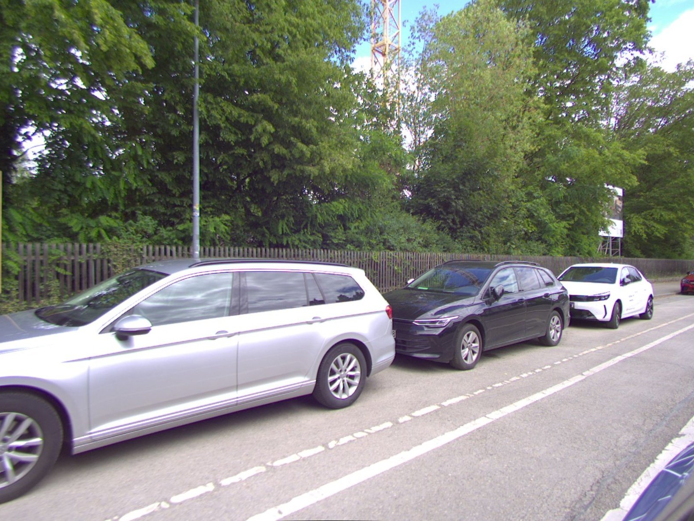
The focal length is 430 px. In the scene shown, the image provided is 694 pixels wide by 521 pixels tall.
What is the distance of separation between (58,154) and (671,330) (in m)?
12.4

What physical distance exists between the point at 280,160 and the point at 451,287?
448 cm

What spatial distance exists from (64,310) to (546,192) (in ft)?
66.9

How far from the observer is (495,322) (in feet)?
21.0

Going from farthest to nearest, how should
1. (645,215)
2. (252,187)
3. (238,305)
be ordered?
(645,215) → (252,187) → (238,305)

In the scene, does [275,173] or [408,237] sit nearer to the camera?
[275,173]

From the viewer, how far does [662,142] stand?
27266 mm

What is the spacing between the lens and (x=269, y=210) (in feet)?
32.2

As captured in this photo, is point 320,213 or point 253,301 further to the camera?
point 320,213

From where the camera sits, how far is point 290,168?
28.5 ft

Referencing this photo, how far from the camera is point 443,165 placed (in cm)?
1592

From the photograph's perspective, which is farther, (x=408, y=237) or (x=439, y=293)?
(x=408, y=237)

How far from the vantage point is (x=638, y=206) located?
1219 inches

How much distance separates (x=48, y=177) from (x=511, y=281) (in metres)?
7.83

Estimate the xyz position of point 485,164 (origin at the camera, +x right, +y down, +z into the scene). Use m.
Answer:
(4.95, -3.31, 15.66)

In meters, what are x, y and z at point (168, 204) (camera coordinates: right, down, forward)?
(-4.00, -1.21, 9.50)

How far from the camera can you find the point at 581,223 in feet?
67.9

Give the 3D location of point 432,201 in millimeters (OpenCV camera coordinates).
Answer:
(2862, -1918, 14641)

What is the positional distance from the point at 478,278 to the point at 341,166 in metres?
3.53

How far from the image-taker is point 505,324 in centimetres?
650

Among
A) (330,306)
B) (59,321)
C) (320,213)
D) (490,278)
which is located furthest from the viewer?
(320,213)

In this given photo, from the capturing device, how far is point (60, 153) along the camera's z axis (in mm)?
7342

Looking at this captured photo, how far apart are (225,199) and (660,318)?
1128cm
